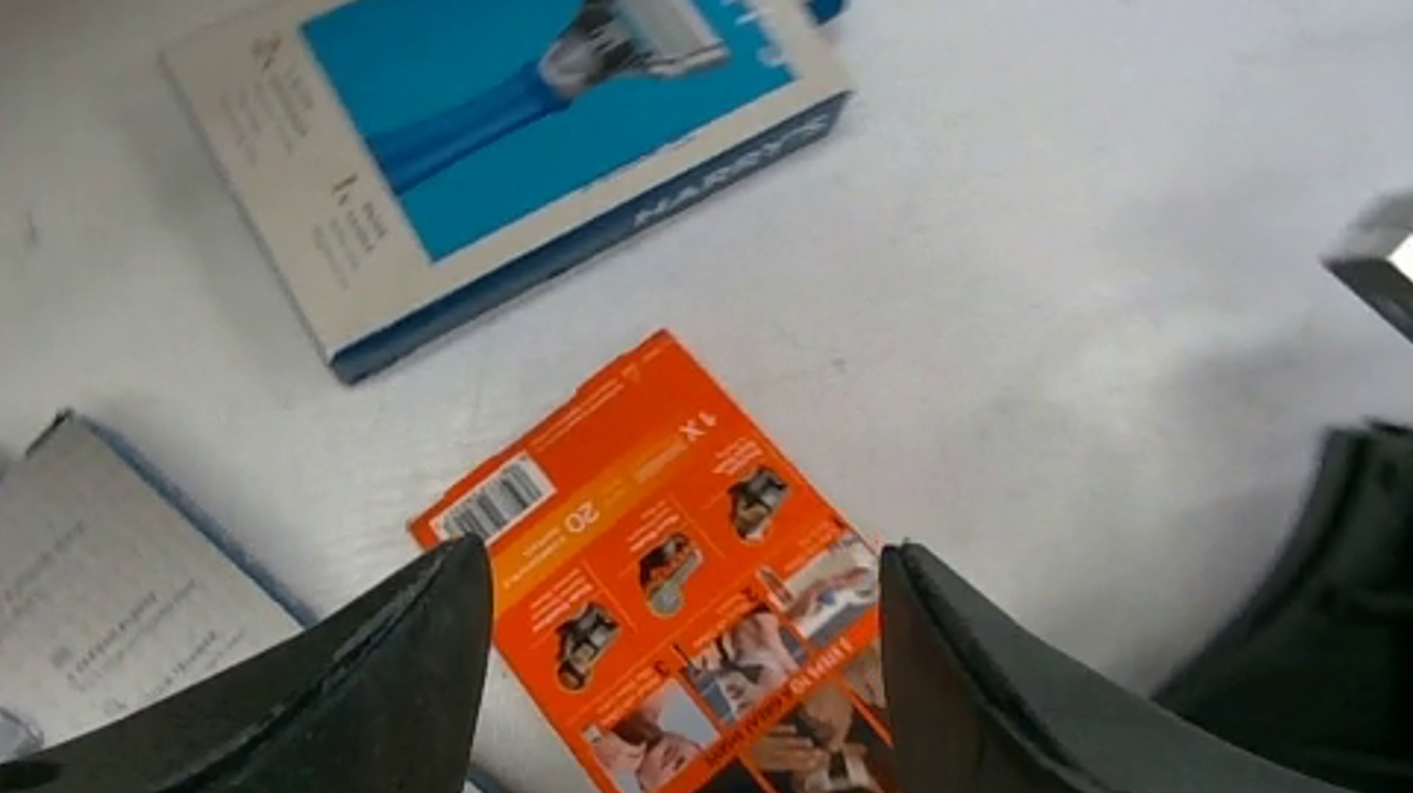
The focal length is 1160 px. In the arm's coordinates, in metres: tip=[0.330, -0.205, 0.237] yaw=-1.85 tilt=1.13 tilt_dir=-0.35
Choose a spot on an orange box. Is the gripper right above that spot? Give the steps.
Orange box: at (685, 597)
Spot straight below the gripper: (628, 637)
Error right in the image: about 0.015 m
Error up in the image: about 0.012 m
Image right, in the arm's axes = (cos(yaw), sin(yaw)) = (cos(-1.85), sin(-1.85)) = (-0.276, -0.961)
Image up, in the arm's axes = (-sin(yaw), cos(yaw)) = (0.961, -0.276)
Move = error right * image right + error up * image up = 0.015 * (-0.276, -0.961) + 0.012 * (0.961, -0.276) = (0.007, -0.018) m
New position = tip + move = (0.330, -0.205) + (0.007, -0.018) = (0.337, -0.223) m
Length of the move = sqrt(0.007^2 + (-0.018)^2) = 0.019 m
Lined up (within 0.02 m)? 0.019 < 0.02, so yes
